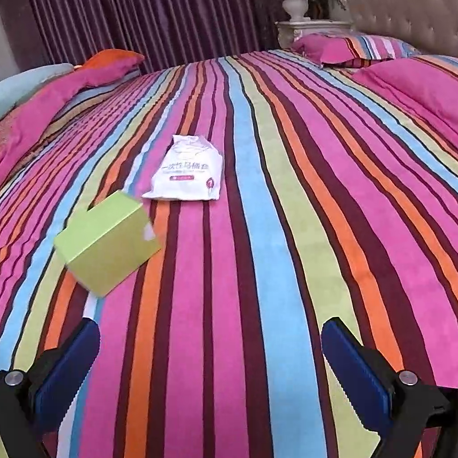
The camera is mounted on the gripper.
Prompt: Quick check: how far is the white plastic packet at <187, 170> from the striped bedspread at <252, 284>?
Response: 6.0 inches

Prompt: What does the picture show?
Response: A gripper is held over a bed with a colourful striped cover, on which lie a green box and a white packet with pink printing.

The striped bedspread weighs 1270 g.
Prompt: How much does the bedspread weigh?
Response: The bedspread weighs 1270 g.

Prompt: How far into the scene is the white plastic packet at <187, 170>, counting from the camera?
Response: 11.6 inches

Prompt: Quick check: width of the white plastic packet at <187, 170>?
Response: 2.9 inches

